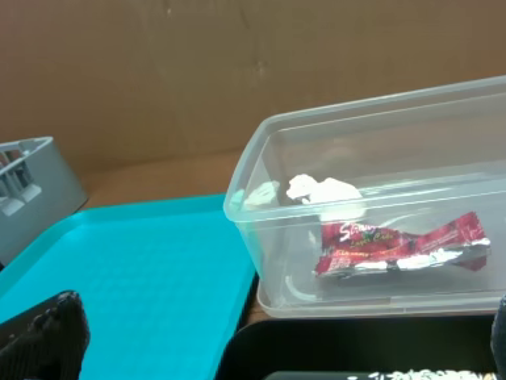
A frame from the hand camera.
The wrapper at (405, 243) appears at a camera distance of 31.2 cm.
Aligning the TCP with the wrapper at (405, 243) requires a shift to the right.
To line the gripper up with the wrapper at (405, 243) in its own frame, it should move 8.5 cm to the right and 11.5 cm down.
